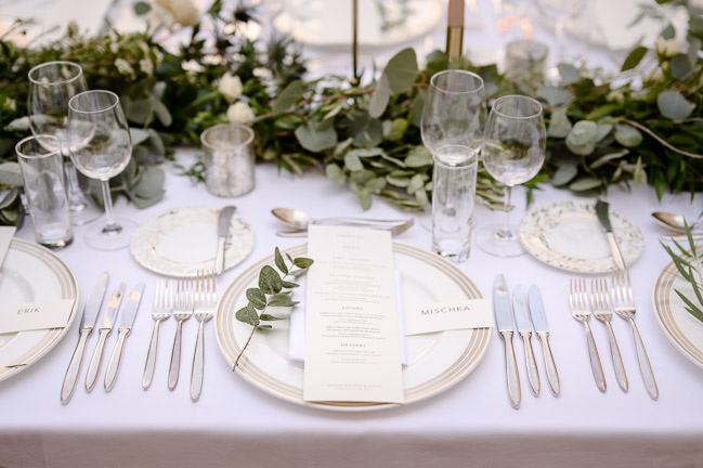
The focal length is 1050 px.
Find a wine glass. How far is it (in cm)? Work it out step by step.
Pixel: (55, 124)
Edges: (47, 63), (81, 223)
Apparent size = sqrt((81 - 47)^2 + (223 - 63)^2) = 164 px
Physical size ≈ 21.7 cm
Distance from the camera = focal length * physical size / apparent size = 1050 * 21.7 / 164 = 138.9 cm
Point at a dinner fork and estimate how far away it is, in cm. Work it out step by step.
Pixel: (628, 314)
Edges: (614, 271), (654, 399)
Apparent size = sqrt((654 - 614)^2 + (399 - 271)^2) = 134 px
Physical size ≈ 15.9 cm
Distance from the camera = focal length * physical size / apparent size = 1050 * 15.9 / 134 = 124.6 cm
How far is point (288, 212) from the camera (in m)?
1.41
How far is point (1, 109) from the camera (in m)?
1.42
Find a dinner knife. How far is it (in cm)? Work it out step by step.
Pixel: (506, 337)
Edges: (498, 275), (516, 408)
Apparent size = sqrt((516 - 498)^2 + (408 - 275)^2) = 134 px
Physical size ≈ 15.6 cm
Distance from the camera = focal length * physical size / apparent size = 1050 * 15.6 / 134 = 122.2 cm
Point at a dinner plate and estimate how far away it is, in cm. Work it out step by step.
Pixel: (420, 349)
Edges: (219, 345), (490, 329)
Apparent size = sqrt((490 - 219)^2 + (345 - 329)^2) = 271 px
Physical size ≈ 30.1 cm
Distance from the camera = focal length * physical size / apparent size = 1050 * 30.1 / 271 = 116.6 cm
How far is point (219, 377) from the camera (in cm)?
114.8
